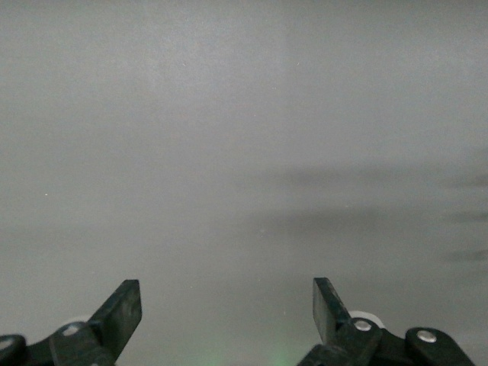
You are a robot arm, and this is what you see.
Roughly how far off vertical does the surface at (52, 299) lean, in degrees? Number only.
90
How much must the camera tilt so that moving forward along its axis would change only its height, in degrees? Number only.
15
